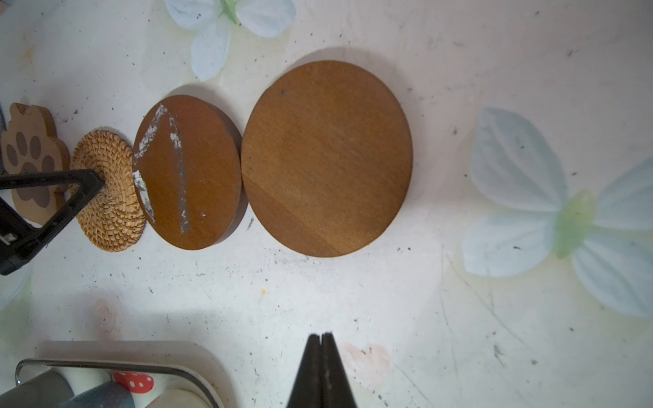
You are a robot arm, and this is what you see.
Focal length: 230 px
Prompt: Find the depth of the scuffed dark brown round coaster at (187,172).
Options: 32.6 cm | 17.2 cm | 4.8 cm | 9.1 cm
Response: 17.2 cm

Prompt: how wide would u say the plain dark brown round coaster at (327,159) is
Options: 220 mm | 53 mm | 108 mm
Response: 108 mm

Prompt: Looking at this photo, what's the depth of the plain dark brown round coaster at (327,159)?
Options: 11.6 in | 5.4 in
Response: 5.4 in

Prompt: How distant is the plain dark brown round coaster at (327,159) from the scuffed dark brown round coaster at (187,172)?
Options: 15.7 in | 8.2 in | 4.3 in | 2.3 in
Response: 4.3 in

